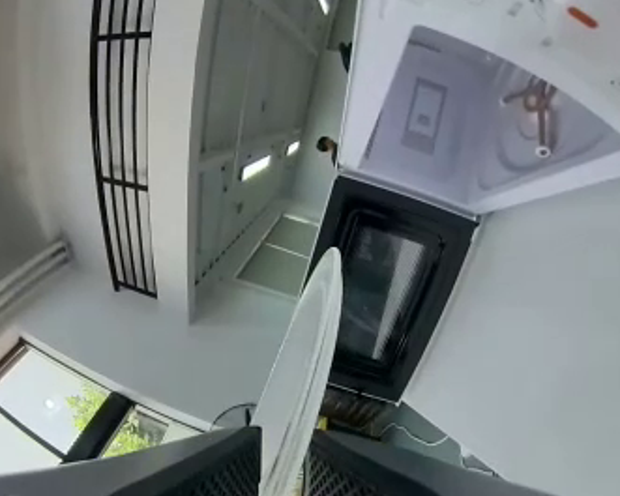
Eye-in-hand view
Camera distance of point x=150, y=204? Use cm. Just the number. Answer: 272.8
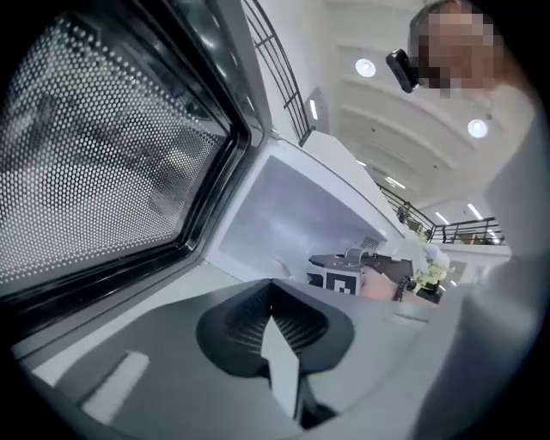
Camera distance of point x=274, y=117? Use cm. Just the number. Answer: 227.3
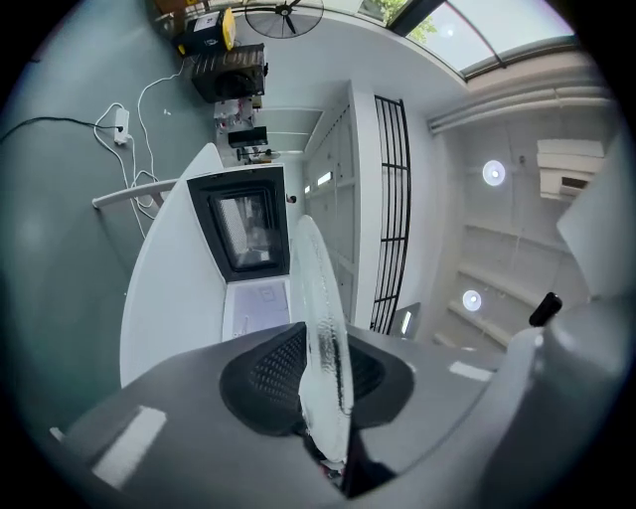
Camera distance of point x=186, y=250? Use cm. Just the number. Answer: 29.0
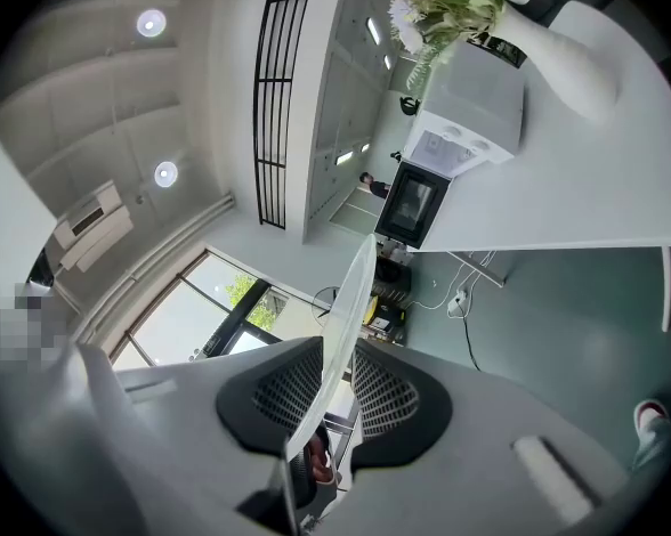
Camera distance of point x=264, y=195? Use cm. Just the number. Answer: 361.3
